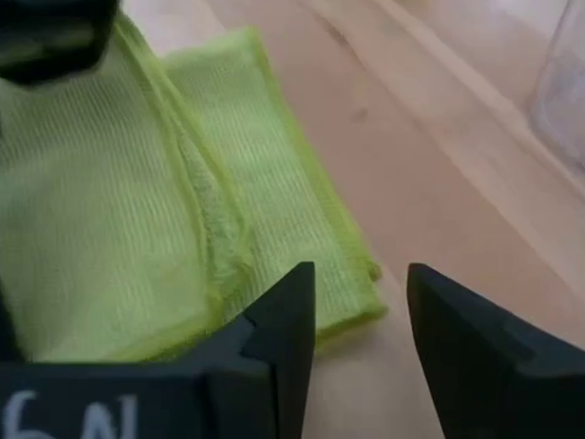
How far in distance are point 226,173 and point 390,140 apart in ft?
0.232

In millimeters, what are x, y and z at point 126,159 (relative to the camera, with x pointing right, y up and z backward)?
(-63, 23, -157)

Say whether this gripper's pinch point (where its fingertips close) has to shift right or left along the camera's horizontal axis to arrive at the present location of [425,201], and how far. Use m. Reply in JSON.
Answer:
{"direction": "right", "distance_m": 0.032}

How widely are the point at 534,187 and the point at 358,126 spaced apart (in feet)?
0.251

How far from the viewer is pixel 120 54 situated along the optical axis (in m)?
0.174

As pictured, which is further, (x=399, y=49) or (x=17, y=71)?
(x=399, y=49)

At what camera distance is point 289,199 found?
15.1 centimetres

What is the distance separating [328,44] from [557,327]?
168 millimetres

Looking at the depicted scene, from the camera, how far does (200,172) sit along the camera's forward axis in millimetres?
153

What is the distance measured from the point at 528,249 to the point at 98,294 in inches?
5.85

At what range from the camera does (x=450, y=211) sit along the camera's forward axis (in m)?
0.146

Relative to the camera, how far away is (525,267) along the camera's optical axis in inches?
5.18

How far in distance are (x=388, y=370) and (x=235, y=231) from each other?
6.9 centimetres

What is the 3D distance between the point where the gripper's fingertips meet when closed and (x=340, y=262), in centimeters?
2.7

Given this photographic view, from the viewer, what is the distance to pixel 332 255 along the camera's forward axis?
0.447 feet

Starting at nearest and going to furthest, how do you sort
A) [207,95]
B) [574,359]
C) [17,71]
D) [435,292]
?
[574,359] → [435,292] → [17,71] → [207,95]

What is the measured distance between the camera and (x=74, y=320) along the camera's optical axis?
0.130 metres

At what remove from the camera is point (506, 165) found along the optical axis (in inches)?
6.16

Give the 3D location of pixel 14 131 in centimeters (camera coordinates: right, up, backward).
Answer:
(-10.8, 3.4, -16.1)

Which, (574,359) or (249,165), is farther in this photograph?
(249,165)

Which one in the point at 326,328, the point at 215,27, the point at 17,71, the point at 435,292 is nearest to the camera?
the point at 435,292

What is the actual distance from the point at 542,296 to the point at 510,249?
0.063 feet

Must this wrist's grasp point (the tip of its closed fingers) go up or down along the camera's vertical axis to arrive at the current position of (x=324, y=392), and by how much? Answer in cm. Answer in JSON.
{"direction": "down", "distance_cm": 3.2}

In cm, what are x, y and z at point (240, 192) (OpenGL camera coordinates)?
(-1.9, 1.0, -15.3)

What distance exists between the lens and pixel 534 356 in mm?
58

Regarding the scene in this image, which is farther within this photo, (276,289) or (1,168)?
(1,168)

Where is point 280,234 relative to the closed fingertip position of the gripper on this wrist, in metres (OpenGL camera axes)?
(-0.023, 0.013, -0.035)
